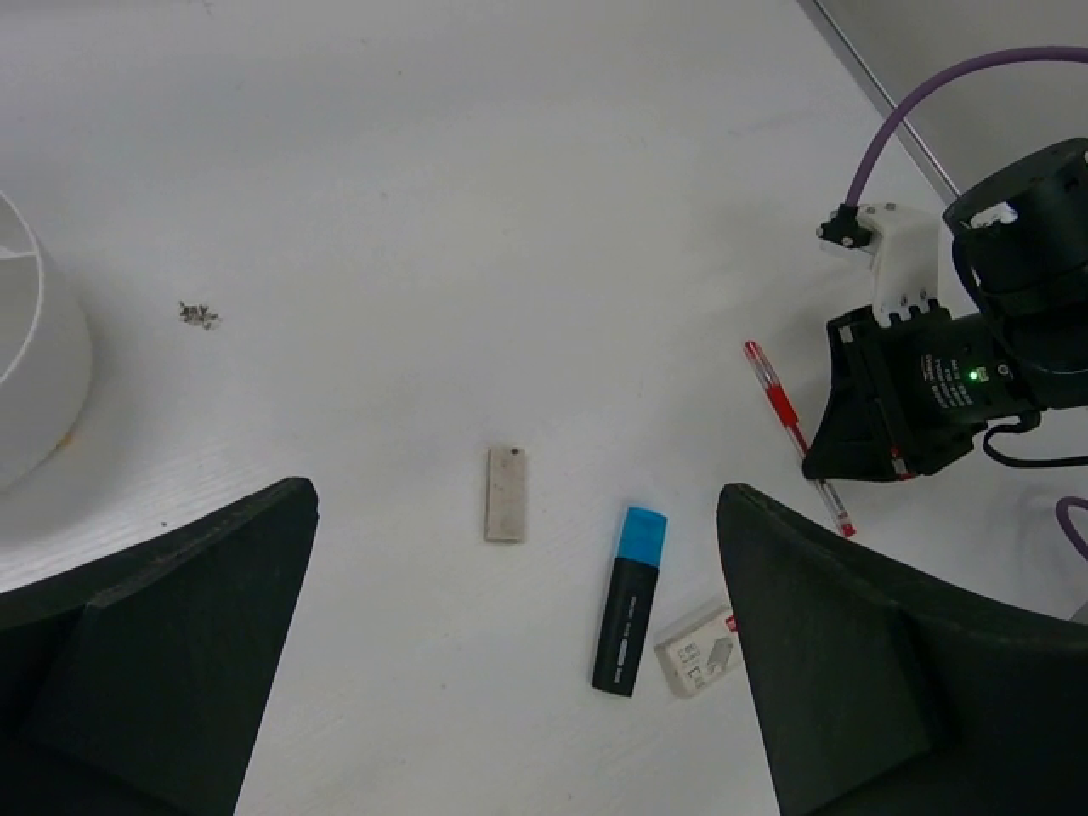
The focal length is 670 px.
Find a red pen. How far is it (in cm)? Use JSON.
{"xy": [772, 386], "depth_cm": 46.9}
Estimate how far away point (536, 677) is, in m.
0.36
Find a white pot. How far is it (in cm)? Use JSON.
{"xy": [43, 327], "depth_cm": 26.2}
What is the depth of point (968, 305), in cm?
56.1
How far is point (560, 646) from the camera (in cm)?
36.8
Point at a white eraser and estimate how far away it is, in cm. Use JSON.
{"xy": [504, 519], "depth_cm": 37.2}
